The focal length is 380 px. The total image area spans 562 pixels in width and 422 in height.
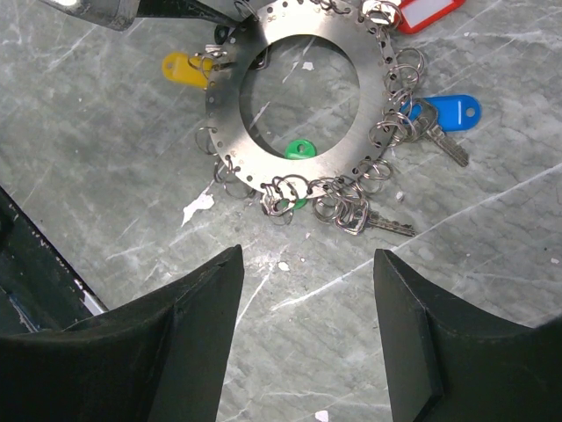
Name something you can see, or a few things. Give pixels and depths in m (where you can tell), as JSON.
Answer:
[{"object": "plain silver key", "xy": [384, 226], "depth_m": 0.246}, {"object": "red tag", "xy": [424, 10]}, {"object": "grey-green marbled table", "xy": [515, 263], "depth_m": 0.215}, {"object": "blue-tagged key", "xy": [455, 111], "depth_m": 0.225}]

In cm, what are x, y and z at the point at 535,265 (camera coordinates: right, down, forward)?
(15.1, 3.3, 21.1)

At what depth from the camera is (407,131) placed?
239 mm

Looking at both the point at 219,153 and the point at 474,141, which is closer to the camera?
the point at 474,141

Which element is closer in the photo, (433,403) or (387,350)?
(433,403)

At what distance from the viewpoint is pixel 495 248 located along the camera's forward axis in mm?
219

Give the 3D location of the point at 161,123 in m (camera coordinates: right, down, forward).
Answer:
(-0.095, -0.070, 0.316)

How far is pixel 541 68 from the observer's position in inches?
8.25

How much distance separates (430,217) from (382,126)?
0.067 m

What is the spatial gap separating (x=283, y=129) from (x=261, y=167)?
0.032 metres

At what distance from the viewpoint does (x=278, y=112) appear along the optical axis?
27.6 cm

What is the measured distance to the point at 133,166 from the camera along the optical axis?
32.6 cm

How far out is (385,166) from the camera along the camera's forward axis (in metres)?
0.246

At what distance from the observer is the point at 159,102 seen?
0.316 meters

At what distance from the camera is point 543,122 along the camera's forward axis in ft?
0.686

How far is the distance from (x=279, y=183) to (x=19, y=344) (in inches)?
8.91

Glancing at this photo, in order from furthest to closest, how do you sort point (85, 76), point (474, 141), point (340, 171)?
point (85, 76) → point (340, 171) → point (474, 141)

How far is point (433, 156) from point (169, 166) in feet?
0.659
